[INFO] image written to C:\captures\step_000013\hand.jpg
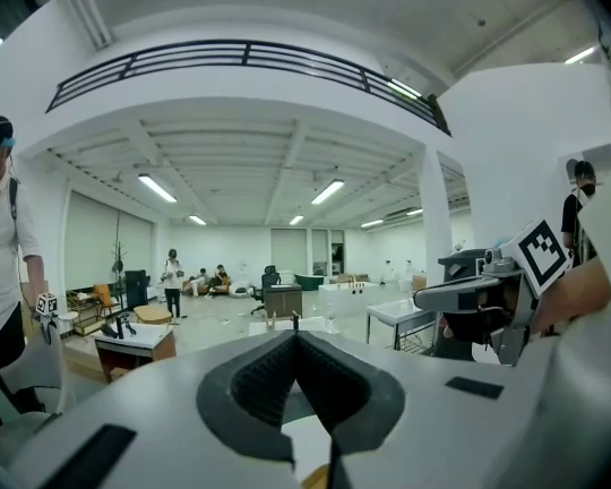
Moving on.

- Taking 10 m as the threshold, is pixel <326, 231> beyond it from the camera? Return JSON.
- {"estimate": false}
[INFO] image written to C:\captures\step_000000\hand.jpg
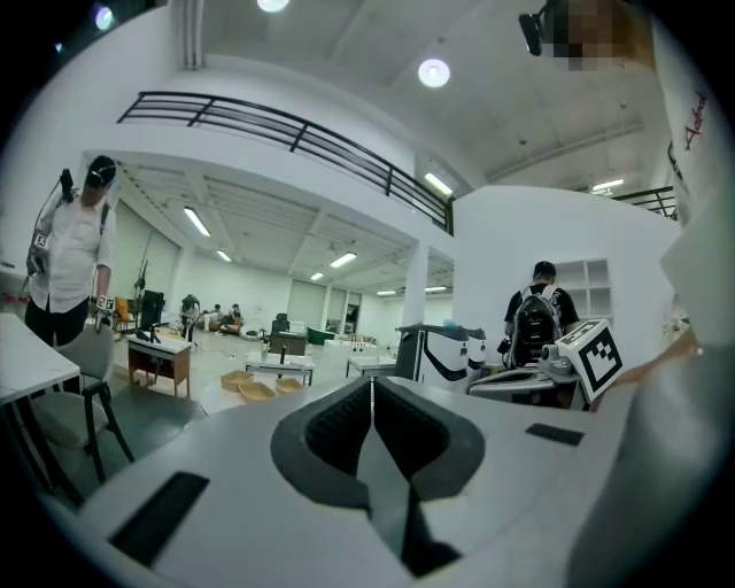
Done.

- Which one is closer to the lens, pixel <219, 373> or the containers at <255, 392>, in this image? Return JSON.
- {"estimate": "containers at <255, 392>"}
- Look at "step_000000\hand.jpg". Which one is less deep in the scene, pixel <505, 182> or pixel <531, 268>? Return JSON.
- {"estimate": "pixel <531, 268>"}
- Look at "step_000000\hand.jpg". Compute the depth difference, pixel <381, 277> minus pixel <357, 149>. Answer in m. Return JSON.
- {"estimate_m": 3.16}
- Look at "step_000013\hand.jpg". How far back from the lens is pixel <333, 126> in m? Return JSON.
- {"estimate_m": 1.51}
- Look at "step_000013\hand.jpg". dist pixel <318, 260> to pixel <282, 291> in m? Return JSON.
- {"estimate_m": 2.13}
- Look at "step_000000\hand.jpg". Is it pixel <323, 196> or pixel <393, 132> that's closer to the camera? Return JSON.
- {"estimate": "pixel <323, 196>"}
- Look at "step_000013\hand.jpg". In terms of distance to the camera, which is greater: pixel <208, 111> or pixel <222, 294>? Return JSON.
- {"estimate": "pixel <222, 294>"}
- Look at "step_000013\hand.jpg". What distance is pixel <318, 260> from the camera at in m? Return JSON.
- {"estimate_m": 5.29}
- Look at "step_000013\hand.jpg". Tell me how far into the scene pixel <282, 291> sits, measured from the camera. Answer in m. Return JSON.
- {"estimate_m": 3.40}
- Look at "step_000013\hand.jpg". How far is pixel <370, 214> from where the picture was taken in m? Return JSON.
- {"estimate_m": 5.16}
